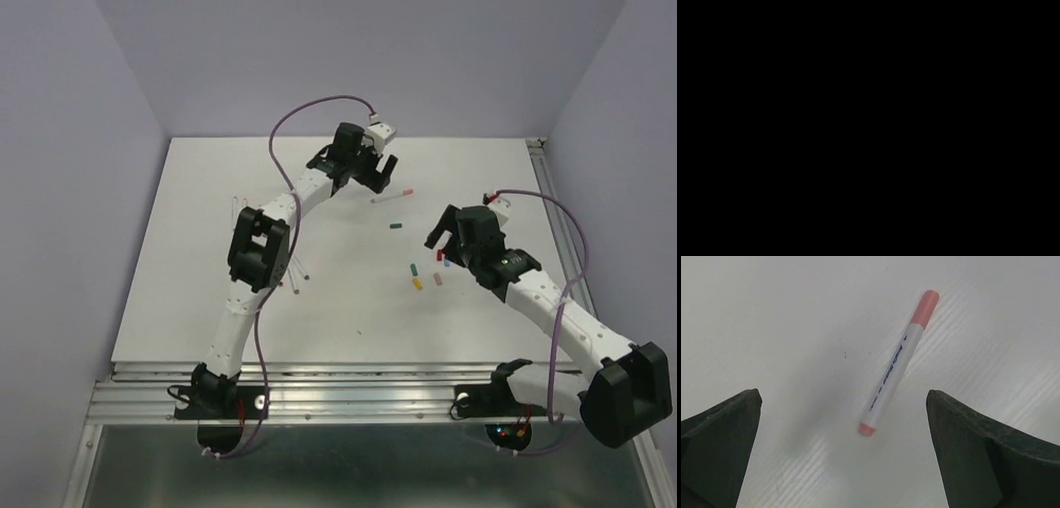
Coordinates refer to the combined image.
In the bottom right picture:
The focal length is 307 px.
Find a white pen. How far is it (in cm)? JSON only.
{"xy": [899, 365], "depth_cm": 23.5}
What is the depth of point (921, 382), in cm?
23.4
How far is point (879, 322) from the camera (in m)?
0.240
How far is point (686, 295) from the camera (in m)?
0.242
